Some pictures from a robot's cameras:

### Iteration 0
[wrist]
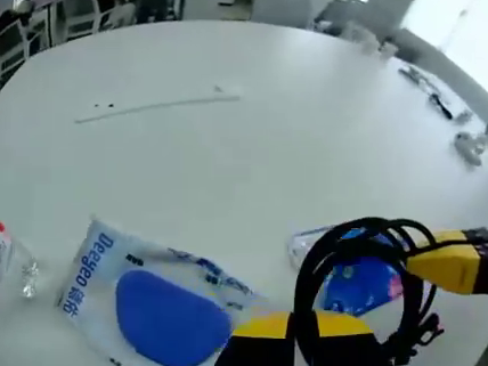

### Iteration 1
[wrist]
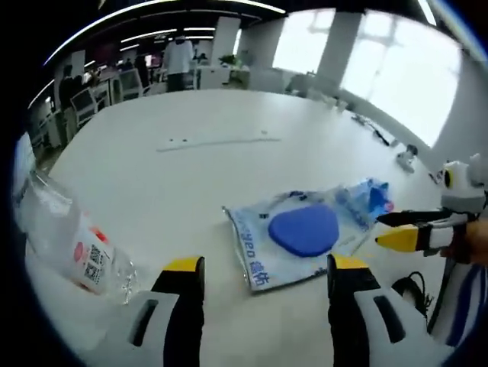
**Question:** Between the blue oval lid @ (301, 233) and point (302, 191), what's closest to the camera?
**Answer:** the blue oval lid @ (301, 233)

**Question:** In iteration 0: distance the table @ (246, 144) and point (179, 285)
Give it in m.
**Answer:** 0.210 m

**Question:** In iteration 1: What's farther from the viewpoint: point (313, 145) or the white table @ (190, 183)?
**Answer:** point (313, 145)

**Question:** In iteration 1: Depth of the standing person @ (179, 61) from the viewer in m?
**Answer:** 1.597 m

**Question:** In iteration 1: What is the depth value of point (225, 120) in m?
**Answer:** 0.436 m

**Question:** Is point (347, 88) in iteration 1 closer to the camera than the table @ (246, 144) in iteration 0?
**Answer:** no

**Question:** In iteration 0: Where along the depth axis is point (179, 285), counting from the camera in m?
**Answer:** 0.204 m

